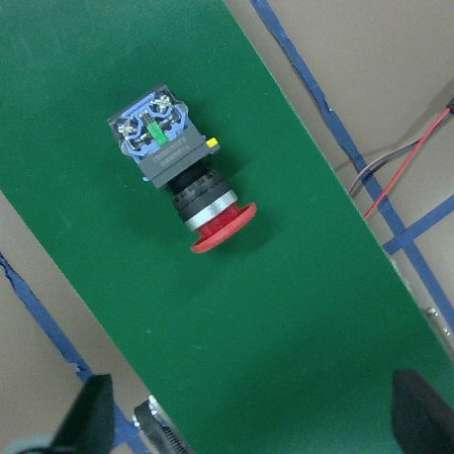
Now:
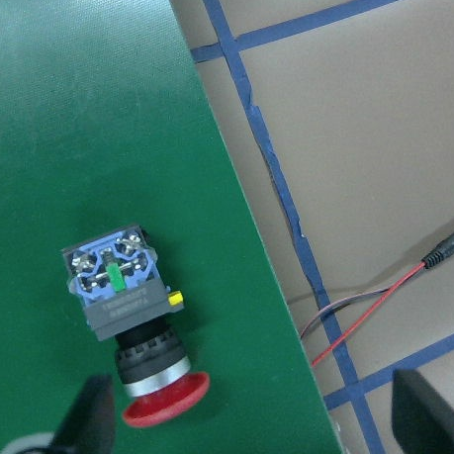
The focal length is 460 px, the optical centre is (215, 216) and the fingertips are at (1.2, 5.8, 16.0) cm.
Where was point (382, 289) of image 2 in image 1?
[413, 142]
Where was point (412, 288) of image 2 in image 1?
[442, 135]
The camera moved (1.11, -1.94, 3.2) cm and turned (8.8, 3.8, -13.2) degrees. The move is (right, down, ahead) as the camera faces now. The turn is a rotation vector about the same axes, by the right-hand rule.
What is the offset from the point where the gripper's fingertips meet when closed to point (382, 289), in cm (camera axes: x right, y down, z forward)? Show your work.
In image 1: (413, 142)
Lens distortion: small
Corrected for the turn = (413, 142) rotated by (-8.8, -3.8, 13.2) degrees = (380, 256)
Shift in y = 256 − 289 = -33 px
Pixels from centre = 256 − 216 = 40 px
Depth = (focal length × move down − pixels from centre × move ahead) ÷ shift = (460 × (-1.94) − 40 × 3.2) ÷ (-33) = (-892.4 − 128) ÷ (-33) = -1020.4 ÷ (-33) = 30.9 cm
Right of the camera = (x − centre x) × depth ÷ focal length = (382 − 215) × 30.9 ÷ 460 = 11.2 cm
Down from the camera = (y − centre y) × depth ÷ focal length = (289 − 216) × 30.9 ÷ 460 = 4.9 cm
Offset = (right, down, depth) − fingertips = (11.2, 4.9, 30.9) − (1.2, 5.8, 16.0) = (10.0, -0.9, 14.9) cm
Between the fingers? no
